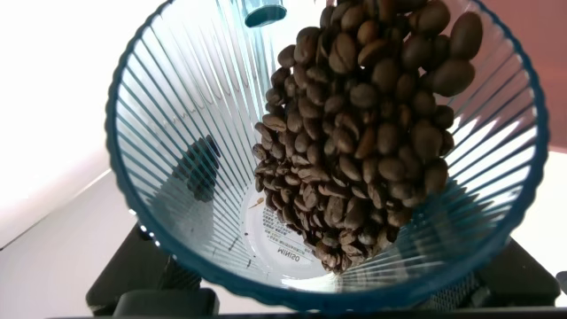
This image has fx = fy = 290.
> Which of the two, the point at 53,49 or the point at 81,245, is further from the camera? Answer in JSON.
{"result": "point at 81,245"}
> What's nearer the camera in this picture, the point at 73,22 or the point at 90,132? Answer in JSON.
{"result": "point at 73,22"}
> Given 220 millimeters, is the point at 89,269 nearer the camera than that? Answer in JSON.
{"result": false}
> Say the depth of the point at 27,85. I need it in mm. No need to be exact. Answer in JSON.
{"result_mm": 355}
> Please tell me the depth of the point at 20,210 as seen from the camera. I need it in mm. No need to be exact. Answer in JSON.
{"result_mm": 489}
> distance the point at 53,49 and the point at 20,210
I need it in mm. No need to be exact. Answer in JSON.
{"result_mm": 320}
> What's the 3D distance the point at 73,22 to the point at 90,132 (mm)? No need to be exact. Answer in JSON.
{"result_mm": 189}
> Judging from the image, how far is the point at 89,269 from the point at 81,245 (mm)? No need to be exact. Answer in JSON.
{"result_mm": 51}
